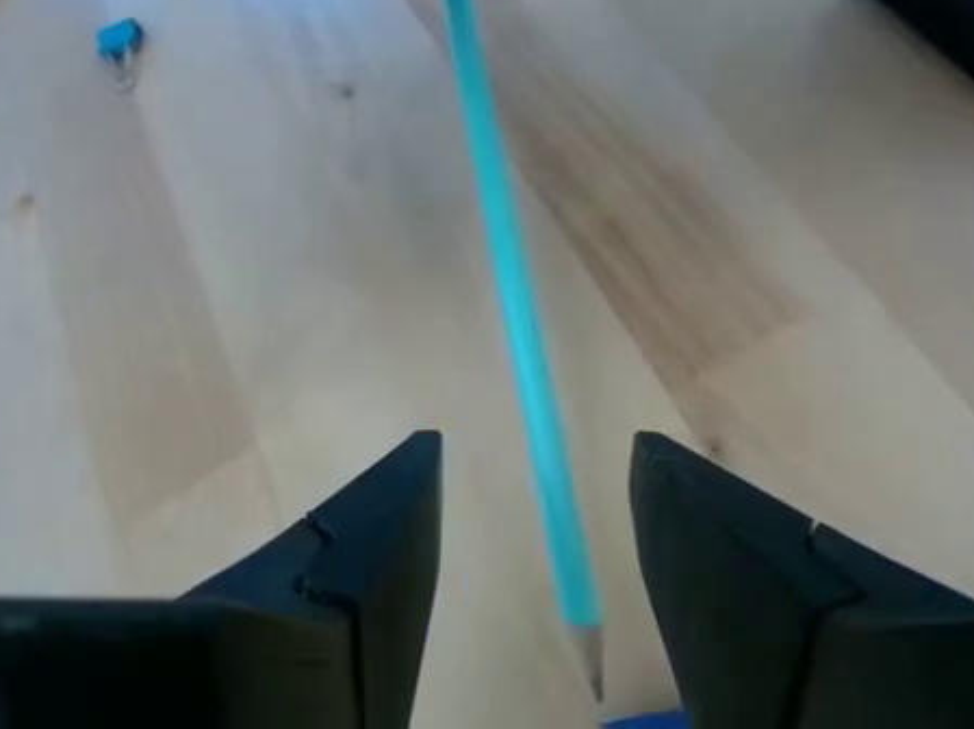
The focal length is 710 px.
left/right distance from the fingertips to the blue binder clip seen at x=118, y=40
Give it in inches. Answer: 5.4 inches left
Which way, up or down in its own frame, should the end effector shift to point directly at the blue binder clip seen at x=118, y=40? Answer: up
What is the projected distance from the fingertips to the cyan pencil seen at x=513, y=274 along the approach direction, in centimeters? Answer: about 7.0 centimeters
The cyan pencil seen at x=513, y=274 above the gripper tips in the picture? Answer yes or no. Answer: yes
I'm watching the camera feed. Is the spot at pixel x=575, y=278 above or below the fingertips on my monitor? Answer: above
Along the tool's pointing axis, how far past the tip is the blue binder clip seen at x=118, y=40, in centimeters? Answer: about 17.1 centimeters
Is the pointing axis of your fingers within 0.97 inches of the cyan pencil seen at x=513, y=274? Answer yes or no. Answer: yes
